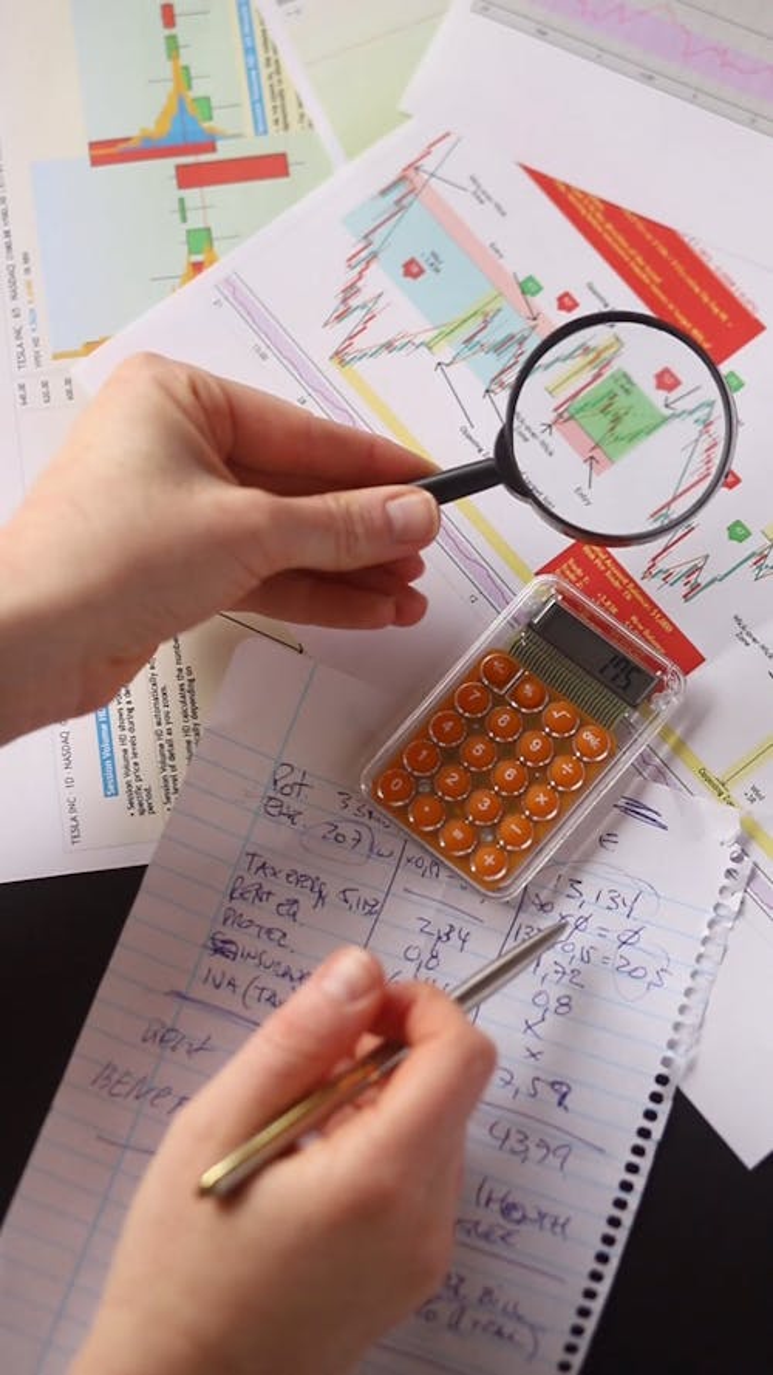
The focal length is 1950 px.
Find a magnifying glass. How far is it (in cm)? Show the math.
Location: (609, 432)
Edge pixels: (436, 497), (727, 388)
Span in the image = sqrt((727 - 436)^2 + (497 - 388)^2) = 311 px
True span ≈ 9.6 cm
Depth = focal length * true span / span in the image = 1950 * 9.6 / 311 = 60.2 cm
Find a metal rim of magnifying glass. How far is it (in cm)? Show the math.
Location: (529, 370)
Edge pixels: (569, 537), (659, 317)
Span in the image = sqrt((659 - 569)^2 + (537 - 317)^2) = 238 px
True span ≈ 7.3 cm
Depth = focal length * true span / span in the image = 1950 * 7.3 / 238 = 59.8 cm
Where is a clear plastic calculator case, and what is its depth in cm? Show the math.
Location: (523, 735)
Edge pixels: (424, 843), (625, 630)
Span in the image = sqrt((625 - 424)^2 + (843 - 630)^2) = 293 px
True span ≈ 9.1 cm
Depth = focal length * true span / span in the image = 1950 * 9.1 / 293 = 60.6 cm
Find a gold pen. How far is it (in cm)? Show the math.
Location: (362, 1075)
Edge pixels: (201, 1193), (566, 924)
Span in the image = sqrt((566 - 201)^2 + (1193 - 924)^2) = 453 px
True span ≈ 12.2 cm
Depth = focal length * true span / span in the image = 1950 * 12.2 / 453 = 52.5 cm
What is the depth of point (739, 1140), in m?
0.588
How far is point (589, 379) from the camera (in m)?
0.612
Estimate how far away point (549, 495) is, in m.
0.605
